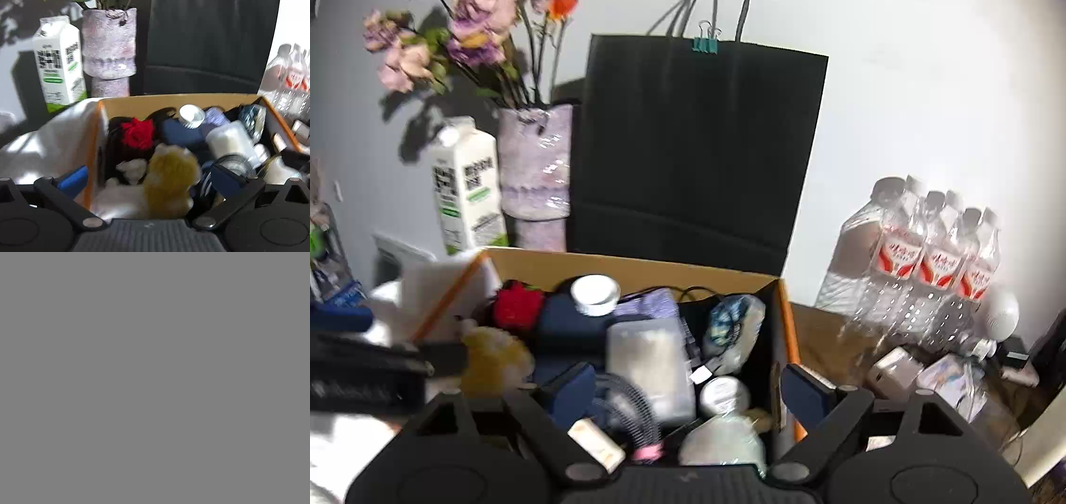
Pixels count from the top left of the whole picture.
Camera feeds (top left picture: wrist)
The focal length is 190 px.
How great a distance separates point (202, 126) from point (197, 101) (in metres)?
0.06

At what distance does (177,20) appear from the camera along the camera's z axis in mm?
318

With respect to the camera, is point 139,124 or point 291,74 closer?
point 139,124

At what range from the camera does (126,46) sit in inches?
13.91

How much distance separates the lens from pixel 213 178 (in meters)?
0.13

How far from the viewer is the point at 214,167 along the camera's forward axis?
13.3 centimetres

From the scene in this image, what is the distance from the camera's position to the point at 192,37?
0.34 metres

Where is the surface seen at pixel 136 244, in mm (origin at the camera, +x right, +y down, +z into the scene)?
(-5, 36, 50)

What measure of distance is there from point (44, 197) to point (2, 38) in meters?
0.67

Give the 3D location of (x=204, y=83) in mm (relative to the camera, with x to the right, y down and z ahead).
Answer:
(102, -88, 388)

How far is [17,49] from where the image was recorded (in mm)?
470

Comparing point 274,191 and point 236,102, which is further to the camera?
point 236,102

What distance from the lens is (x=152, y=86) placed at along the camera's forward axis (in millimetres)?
398

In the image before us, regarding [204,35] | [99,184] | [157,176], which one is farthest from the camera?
[204,35]

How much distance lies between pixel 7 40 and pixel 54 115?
36.2cm

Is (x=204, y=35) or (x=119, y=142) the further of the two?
(x=204, y=35)

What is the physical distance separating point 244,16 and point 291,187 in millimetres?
336

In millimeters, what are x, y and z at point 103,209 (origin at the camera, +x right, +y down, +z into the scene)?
(-56, 92, 193)

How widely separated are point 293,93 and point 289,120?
84 millimetres

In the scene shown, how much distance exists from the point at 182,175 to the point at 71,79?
293 millimetres

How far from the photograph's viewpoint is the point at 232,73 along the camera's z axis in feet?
1.19

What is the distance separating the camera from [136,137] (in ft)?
0.98

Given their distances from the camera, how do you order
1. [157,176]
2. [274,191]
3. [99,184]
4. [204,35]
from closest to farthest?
1. [274,191]
2. [157,176]
3. [99,184]
4. [204,35]
